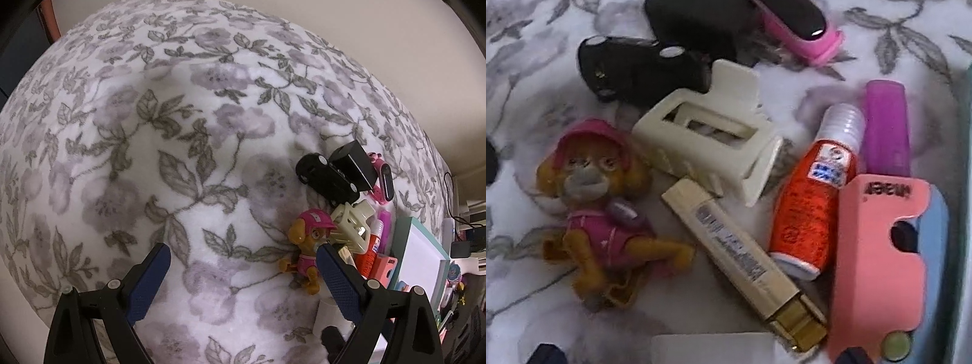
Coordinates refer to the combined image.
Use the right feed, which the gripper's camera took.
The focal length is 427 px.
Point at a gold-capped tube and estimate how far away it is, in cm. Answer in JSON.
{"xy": [745, 264], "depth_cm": 14.9}
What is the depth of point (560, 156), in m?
0.169
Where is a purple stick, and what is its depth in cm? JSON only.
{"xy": [887, 125], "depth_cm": 16.6}
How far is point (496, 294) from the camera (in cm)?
18.9
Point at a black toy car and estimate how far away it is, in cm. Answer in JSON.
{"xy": [641, 66], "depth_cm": 18.3}
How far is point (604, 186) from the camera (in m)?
0.165
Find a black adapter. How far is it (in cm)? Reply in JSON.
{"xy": [696, 14], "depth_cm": 17.4}
